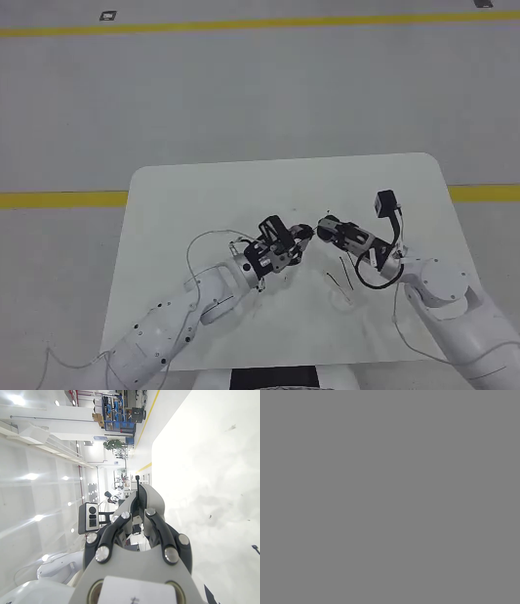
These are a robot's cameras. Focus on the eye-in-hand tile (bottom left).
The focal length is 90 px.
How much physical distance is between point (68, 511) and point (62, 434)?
396.1cm

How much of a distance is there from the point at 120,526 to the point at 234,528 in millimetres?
246

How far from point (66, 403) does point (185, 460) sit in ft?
24.02

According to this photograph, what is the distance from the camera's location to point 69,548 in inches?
188.40

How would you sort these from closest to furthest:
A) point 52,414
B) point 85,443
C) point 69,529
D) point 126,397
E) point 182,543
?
point 182,543, point 126,397, point 52,414, point 69,529, point 85,443

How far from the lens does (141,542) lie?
14.183 feet

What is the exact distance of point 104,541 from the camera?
65mm

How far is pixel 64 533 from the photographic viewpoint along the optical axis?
4.69 m

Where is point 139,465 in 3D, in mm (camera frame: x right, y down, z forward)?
(90, -1096, 3960)

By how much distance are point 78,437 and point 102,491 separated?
374.8 cm

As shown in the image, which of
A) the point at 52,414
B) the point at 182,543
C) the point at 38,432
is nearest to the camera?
the point at 182,543

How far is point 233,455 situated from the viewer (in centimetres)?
18.5

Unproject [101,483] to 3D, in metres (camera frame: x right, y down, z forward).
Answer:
(-2.799, -0.477, 6.956)

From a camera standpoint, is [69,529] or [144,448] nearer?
[144,448]

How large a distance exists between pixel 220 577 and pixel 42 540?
5.80 m

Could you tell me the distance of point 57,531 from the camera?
443.6 centimetres

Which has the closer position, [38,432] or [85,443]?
[38,432]

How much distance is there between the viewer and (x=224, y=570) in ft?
0.68

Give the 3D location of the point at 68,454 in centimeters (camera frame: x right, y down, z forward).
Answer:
(-388.1, -196.4, 503.4)

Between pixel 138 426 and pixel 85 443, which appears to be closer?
pixel 138 426

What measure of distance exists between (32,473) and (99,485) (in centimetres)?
354.1

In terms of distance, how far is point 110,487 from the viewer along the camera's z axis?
7.05 meters

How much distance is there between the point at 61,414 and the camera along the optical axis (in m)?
3.88
